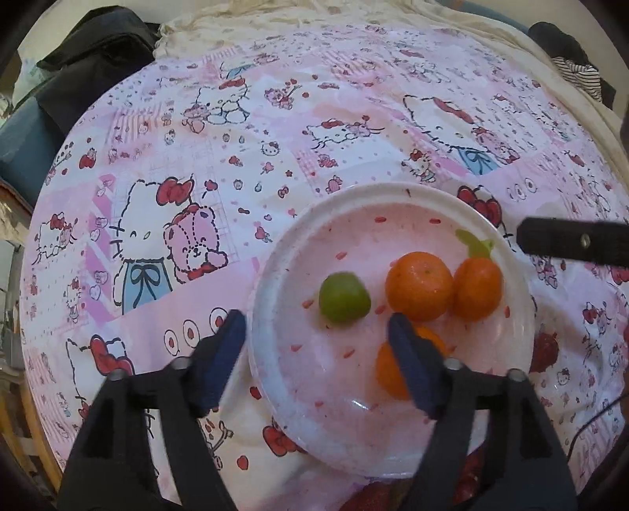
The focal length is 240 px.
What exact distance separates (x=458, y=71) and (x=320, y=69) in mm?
270

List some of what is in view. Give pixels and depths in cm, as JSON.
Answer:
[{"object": "pink cartoon-cat tablecloth", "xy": [275, 130], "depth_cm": 22.3}, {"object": "plate", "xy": [433, 197], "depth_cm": 16.9}, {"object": "small green fruit", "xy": [345, 298], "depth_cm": 13.7}]

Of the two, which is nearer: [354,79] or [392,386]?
[392,386]

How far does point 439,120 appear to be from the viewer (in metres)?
0.221

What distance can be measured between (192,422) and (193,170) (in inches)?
8.19

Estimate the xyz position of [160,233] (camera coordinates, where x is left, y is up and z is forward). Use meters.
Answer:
(0.122, 0.015, 0.162)

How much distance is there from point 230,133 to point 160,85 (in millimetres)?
278

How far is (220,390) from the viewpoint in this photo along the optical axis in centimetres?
7.4

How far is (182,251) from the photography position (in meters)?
0.155

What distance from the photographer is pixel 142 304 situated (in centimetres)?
14.0

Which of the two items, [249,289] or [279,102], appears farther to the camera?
[279,102]

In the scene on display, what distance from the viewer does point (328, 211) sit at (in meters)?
0.165

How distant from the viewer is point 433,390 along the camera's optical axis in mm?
63

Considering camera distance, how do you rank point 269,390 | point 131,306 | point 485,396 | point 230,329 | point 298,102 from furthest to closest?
point 298,102
point 131,306
point 269,390
point 230,329
point 485,396

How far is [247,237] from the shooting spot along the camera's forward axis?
0.537 feet

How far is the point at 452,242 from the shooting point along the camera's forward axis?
6.63 inches

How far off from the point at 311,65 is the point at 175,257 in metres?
0.329

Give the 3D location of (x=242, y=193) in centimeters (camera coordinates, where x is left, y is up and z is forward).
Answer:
(5.8, 4.6, 18.2)
